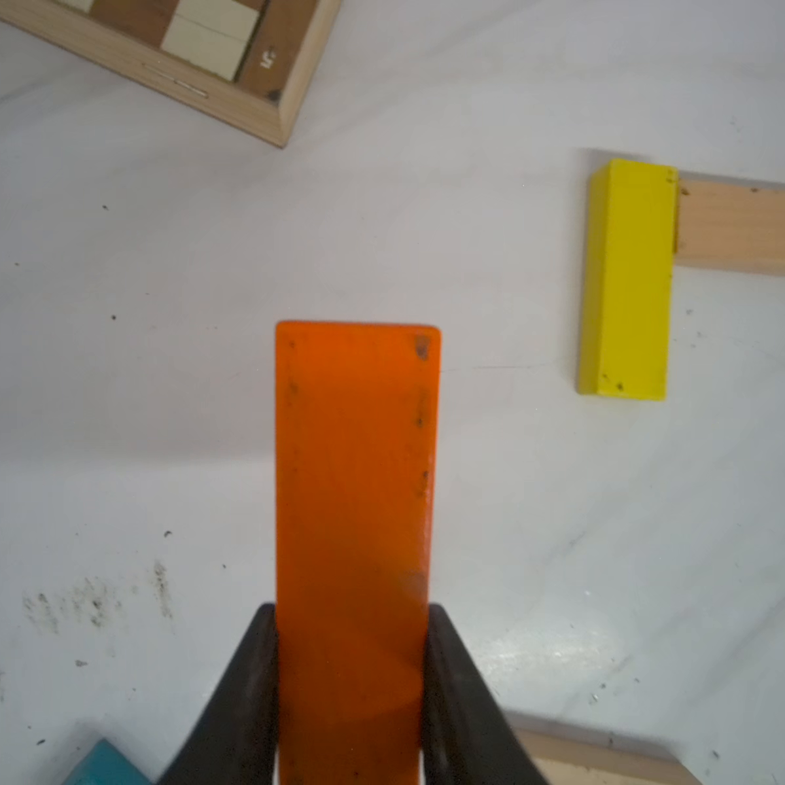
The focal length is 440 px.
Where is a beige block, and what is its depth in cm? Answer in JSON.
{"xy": [210, 50], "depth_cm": 14.9}
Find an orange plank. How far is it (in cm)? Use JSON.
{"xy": [358, 374], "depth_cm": 7.3}
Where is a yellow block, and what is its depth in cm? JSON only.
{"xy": [625, 331], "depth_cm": 17.2}
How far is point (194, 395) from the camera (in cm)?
17.4
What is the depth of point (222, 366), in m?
0.175
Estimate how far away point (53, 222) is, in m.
0.171
